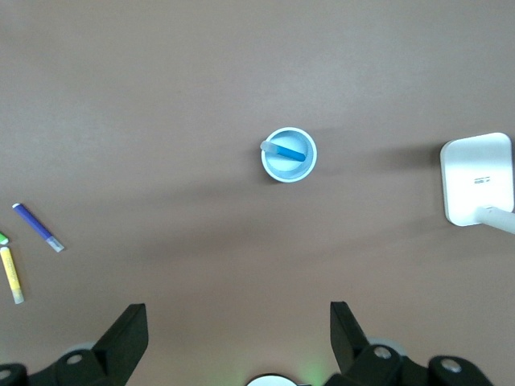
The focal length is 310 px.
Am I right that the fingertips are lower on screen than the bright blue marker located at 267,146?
Yes
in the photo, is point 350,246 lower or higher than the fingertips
Higher
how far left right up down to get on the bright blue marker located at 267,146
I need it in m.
right 0.029 and up 0.098
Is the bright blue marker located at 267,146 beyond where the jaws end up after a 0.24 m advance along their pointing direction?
Yes
